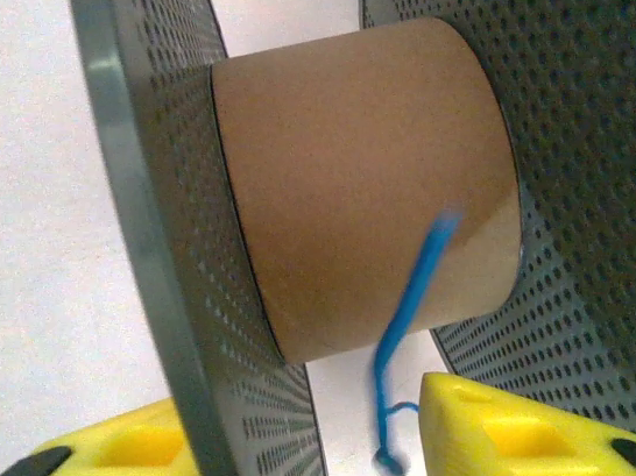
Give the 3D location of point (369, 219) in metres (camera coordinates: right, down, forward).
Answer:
(0.011, -0.004, 0.100)

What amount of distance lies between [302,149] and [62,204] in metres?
0.18

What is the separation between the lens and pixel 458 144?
100mm

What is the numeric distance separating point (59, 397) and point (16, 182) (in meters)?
0.11

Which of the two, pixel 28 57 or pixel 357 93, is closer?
pixel 357 93

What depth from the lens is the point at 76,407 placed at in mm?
225

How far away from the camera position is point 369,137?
10.0 centimetres

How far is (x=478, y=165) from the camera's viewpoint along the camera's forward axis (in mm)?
100

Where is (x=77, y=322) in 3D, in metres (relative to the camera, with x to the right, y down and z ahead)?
(-0.118, 0.042, 0.229)

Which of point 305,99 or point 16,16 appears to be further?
point 16,16

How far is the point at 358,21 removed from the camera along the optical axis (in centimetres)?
24.8

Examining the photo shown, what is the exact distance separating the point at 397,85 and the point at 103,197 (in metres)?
0.18

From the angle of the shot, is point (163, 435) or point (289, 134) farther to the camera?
point (289, 134)

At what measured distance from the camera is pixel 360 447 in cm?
22.6

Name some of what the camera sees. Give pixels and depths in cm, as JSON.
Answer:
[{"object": "brown spool core", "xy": [355, 180], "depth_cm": 9.9}]

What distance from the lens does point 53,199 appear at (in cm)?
23.5

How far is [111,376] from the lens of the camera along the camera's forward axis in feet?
0.74

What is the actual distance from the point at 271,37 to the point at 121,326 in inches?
6.66
